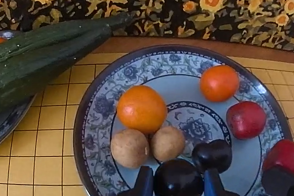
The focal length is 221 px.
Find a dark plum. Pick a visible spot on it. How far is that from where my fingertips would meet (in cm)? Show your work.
Where the fingertips would meet: pixel (175, 173), depth ≈ 13.1 cm
Dark plum: pixel (214, 155), depth ≈ 14.7 cm
Forward = object depth - fingertip depth = 14.7 - 13.1 = 1.6 cm
Right of the fingertips ≈ 2.7 cm
Down from the fingertips ≈ -0.8 cm
Total distance = sqrt(forward^2 + right^2 + down^2) = sqrt(1.6^2 + 2.7^2 + (-0.8)^2) = 3.2 cm
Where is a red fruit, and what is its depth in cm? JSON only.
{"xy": [246, 120], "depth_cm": 16.1}
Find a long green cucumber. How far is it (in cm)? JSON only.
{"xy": [6, 76], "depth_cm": 11.7}
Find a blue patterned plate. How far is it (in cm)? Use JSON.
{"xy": [99, 130], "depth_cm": 15.5}
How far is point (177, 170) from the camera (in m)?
0.12
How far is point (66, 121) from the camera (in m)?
0.16
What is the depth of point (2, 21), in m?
0.17
